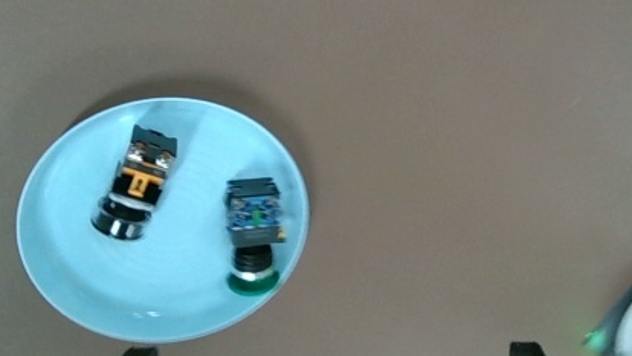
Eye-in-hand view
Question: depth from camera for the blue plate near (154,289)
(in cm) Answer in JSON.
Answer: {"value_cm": 43.2}

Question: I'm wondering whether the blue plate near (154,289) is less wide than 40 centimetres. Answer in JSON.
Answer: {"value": true}

